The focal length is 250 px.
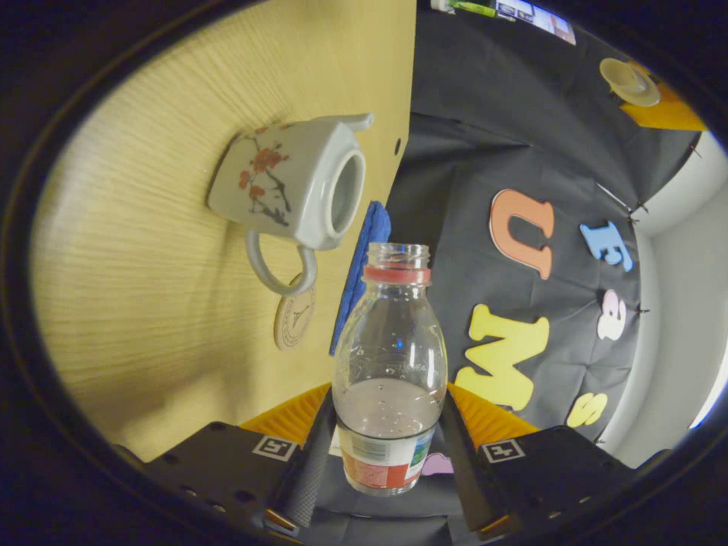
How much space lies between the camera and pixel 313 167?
3.25 inches

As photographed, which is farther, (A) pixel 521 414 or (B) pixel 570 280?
(B) pixel 570 280

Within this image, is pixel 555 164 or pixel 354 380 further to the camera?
pixel 555 164

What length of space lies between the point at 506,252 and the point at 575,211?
0.520 m

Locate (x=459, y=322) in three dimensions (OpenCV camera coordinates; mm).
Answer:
(278, 165, 663)

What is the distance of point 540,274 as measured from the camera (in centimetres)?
70.1

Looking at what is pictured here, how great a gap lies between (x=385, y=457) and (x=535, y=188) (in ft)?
3.580

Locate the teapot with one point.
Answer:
(292, 186)

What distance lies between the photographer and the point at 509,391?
0.592 metres

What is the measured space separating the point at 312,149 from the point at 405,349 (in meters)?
0.100

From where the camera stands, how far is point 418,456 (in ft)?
0.321

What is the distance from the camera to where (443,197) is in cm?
76.2

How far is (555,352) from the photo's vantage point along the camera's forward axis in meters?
0.622

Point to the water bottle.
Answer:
(390, 364)

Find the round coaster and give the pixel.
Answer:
(294,318)

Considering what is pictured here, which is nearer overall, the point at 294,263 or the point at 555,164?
the point at 294,263

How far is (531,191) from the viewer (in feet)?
2.506

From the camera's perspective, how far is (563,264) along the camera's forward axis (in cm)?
71.0

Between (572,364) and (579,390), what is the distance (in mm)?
163

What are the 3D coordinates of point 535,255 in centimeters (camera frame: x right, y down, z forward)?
(60.7, -7.4, 71.6)
